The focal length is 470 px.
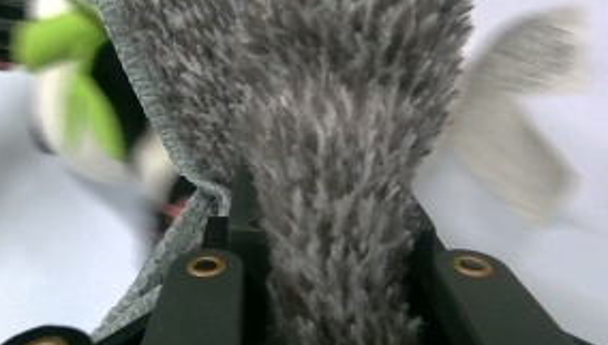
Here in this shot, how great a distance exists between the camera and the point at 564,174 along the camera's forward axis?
190mm

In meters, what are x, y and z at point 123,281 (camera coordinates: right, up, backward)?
(-0.103, -0.062, -0.259)

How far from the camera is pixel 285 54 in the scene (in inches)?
3.34

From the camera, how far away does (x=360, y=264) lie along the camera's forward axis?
7.6 centimetres

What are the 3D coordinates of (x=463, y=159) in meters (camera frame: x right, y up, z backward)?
(0.069, 0.006, -0.208)

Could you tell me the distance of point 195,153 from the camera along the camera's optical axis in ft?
0.458

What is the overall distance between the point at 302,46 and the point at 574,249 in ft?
0.482

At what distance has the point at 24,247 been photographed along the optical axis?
30.5cm

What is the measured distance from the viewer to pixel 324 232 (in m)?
0.077

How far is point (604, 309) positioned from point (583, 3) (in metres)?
0.132

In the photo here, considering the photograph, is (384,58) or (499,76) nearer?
(384,58)

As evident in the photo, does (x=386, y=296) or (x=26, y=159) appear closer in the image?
(x=386, y=296)

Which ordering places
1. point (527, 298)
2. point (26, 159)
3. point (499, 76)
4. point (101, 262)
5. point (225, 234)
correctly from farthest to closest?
point (26, 159) → point (101, 262) → point (499, 76) → point (225, 234) → point (527, 298)

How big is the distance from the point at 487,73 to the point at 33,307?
11.52 inches

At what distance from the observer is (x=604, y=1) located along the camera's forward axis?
209 mm

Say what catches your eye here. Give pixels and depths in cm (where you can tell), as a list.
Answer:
- limp grey cloth [324,69]: 8.3 cm
- panda [78,110]

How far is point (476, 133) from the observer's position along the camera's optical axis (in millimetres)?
210
